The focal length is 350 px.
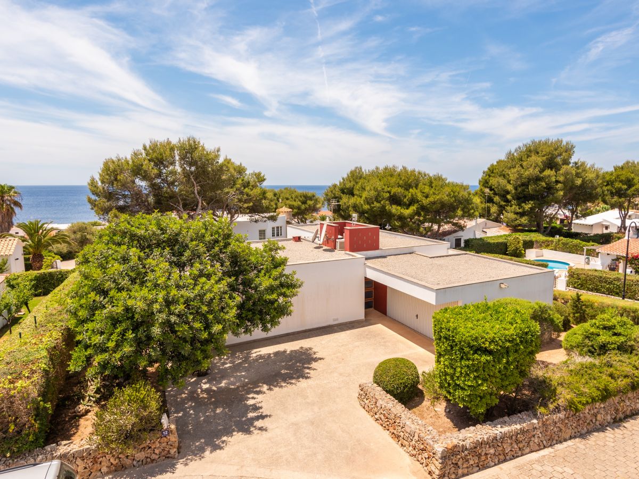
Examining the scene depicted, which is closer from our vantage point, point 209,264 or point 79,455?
point 79,455

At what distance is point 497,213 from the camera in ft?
164

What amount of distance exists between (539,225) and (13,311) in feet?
180

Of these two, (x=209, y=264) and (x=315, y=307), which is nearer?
(x=209, y=264)

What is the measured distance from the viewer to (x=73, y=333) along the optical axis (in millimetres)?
14124

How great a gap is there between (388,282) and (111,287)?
12821 mm

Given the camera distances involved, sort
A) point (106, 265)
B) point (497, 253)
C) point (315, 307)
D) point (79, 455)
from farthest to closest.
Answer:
point (497, 253) → point (315, 307) → point (106, 265) → point (79, 455)

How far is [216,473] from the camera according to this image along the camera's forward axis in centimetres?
952

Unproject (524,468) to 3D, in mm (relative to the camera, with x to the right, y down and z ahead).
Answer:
(5801, 6476, 9714)

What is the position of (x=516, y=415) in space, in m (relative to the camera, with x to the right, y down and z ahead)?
(6.06, 5.44, 10.57)

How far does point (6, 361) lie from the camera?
34.0ft

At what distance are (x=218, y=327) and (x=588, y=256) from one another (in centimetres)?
3958

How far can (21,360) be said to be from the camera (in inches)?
408

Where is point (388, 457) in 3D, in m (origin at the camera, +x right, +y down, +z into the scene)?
(2.00, 6.31, 10.01)

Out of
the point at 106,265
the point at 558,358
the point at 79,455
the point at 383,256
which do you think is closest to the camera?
the point at 79,455

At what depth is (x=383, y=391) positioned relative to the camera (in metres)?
12.0

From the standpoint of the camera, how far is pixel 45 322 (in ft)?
43.7

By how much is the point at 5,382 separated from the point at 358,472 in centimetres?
952

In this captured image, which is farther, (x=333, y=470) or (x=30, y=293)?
(x=30, y=293)

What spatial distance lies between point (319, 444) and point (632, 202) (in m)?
63.5

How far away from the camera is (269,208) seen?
41.6 metres

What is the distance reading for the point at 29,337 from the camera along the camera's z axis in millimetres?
12158

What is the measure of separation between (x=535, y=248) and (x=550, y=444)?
121 feet
